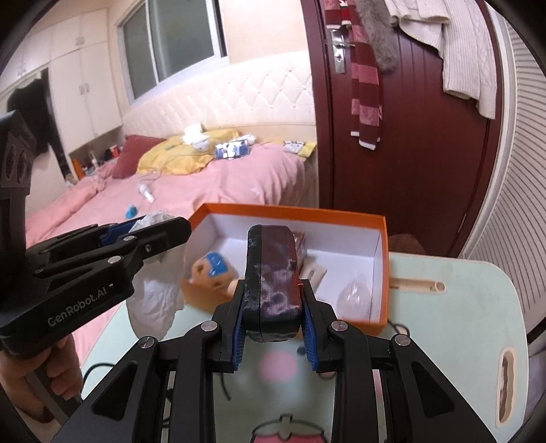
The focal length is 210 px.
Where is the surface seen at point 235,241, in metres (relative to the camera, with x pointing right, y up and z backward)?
(-0.057, -0.014, -0.316)

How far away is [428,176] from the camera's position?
2.179 ft

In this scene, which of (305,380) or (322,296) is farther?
(322,296)

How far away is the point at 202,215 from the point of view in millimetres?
288

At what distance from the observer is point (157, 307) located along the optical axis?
0.416 feet

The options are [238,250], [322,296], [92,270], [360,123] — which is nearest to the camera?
[92,270]

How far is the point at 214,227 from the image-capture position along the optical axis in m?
0.315

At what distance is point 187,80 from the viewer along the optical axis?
92.6cm

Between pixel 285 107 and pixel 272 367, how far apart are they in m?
0.928

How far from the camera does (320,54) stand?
57.4 centimetres

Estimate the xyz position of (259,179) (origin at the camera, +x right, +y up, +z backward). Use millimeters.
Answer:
(-43, 169, -654)

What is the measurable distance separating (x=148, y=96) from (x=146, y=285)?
1714 millimetres

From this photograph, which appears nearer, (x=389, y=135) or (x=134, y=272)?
(x=134, y=272)

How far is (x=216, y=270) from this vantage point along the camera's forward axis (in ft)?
0.788

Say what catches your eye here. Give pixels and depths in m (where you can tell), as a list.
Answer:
- orange box (382, 272)
- dark case (273, 272): 0.100 m

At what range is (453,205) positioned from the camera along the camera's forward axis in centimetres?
65.9

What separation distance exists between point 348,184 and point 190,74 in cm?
107.9

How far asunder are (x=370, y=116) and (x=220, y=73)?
75.1cm
